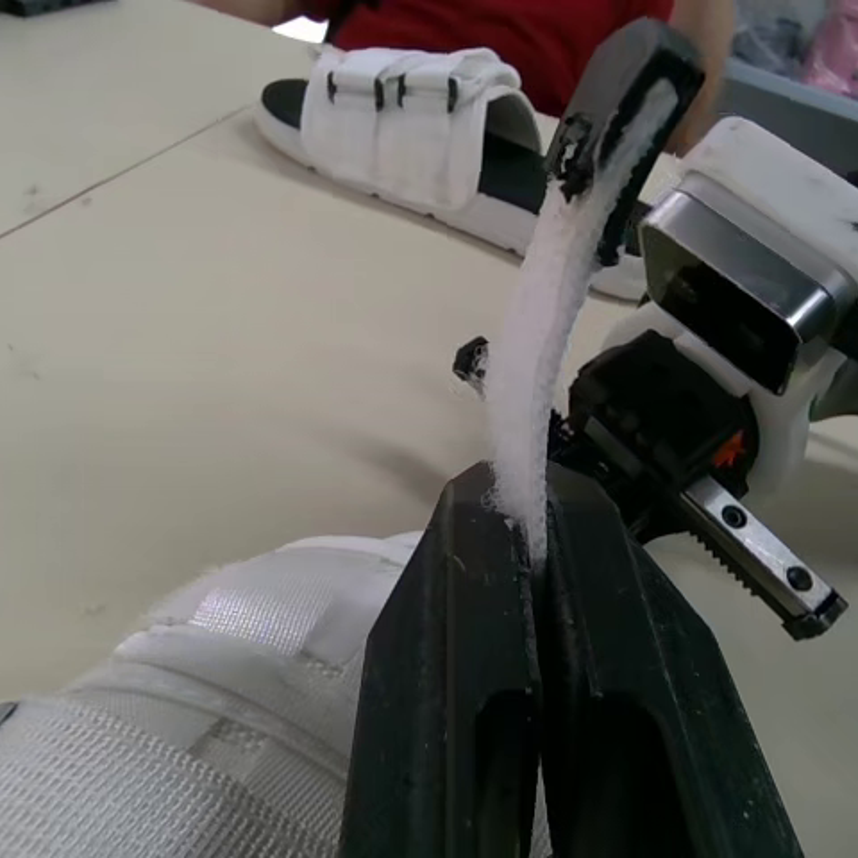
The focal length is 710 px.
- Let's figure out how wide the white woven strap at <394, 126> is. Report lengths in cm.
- 7.8 centimetres
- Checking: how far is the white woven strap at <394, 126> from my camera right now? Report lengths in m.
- 0.357 metres
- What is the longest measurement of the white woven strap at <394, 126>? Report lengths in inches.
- 5.2 inches
